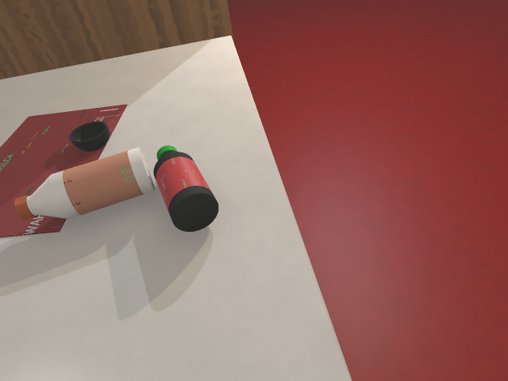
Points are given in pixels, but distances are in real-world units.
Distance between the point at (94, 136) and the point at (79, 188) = 8.2 inches
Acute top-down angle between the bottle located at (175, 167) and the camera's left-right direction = 65°
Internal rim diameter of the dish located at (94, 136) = 2.2 inches
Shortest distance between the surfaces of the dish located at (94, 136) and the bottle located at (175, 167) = 5.5 inches
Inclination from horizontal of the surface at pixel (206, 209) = 90°
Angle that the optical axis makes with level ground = 41°
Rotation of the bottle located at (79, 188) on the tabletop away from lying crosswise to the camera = 21°
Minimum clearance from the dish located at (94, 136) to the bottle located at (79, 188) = 4.1 inches
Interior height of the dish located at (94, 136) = 0.8 inches
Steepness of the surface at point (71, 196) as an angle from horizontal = 63°
